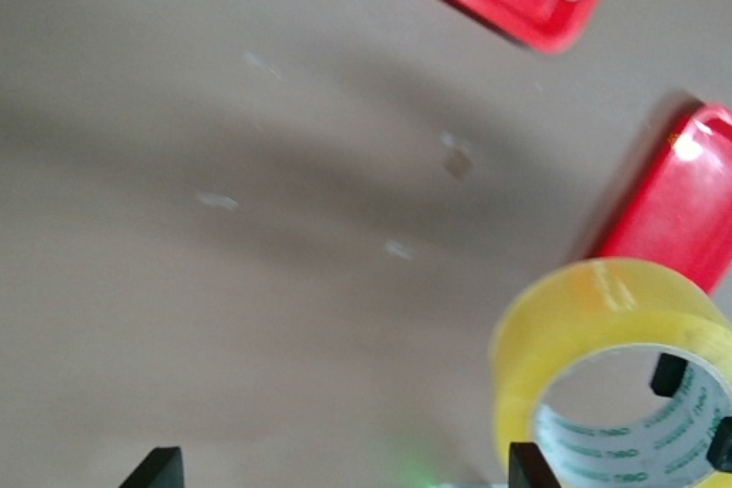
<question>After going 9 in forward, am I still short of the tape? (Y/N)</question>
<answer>N</answer>
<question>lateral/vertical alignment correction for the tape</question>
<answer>5.1 in to the right, 0.6 in up</answer>
